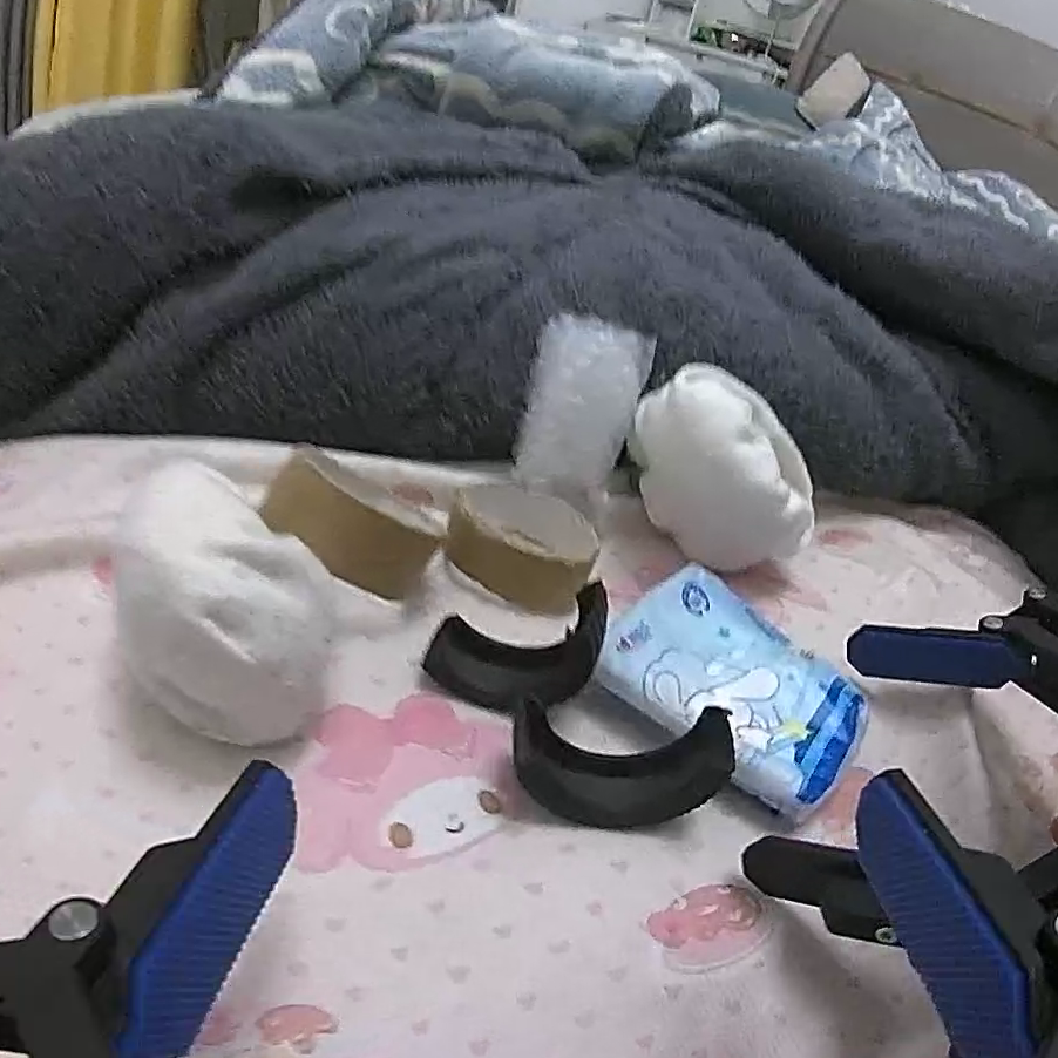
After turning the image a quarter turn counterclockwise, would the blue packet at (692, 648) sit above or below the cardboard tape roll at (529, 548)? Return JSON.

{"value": "above"}

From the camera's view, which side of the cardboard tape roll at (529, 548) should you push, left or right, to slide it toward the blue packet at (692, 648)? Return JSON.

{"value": "left"}

